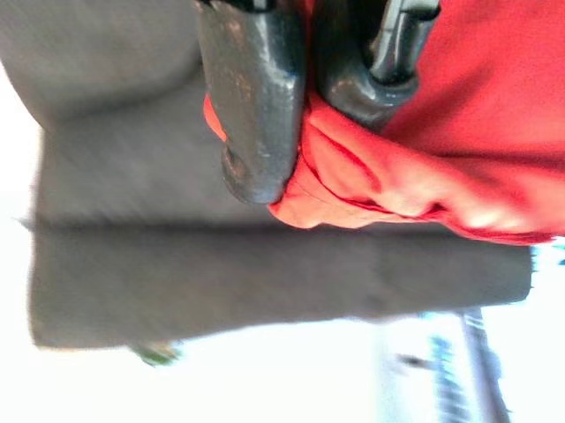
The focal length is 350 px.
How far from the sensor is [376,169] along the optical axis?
6.0 centimetres

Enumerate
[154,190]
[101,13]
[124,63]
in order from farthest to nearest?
1. [154,190]
2. [124,63]
3. [101,13]

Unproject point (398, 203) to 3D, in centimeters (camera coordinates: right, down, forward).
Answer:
(2.2, -0.1, 6.7)

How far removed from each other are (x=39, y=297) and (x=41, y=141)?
0.245 meters

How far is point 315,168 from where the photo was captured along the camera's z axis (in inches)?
2.54

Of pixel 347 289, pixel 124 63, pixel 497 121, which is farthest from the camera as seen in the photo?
pixel 347 289

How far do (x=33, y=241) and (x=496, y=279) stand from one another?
1071 mm

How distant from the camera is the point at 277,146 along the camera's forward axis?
6.1cm

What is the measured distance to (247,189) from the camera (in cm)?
7.9

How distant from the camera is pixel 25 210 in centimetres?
56.0

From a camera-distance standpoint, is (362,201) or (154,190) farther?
(154,190)

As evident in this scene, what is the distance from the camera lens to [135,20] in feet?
1.417

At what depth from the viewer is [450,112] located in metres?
0.091

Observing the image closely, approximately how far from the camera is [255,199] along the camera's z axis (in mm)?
83

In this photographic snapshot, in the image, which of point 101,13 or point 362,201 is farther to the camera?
point 101,13

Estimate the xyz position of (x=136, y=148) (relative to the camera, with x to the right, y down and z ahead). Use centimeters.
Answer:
(-23.9, -9.8, 56.3)

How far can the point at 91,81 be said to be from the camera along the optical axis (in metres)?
0.516

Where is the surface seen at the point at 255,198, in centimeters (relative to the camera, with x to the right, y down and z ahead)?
(-0.7, -0.2, 8.2)

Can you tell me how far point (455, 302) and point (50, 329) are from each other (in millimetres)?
888

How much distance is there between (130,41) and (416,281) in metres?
0.778

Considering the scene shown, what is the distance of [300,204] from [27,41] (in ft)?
1.733

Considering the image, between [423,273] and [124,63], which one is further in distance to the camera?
[423,273]

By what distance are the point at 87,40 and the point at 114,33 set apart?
0.114 feet
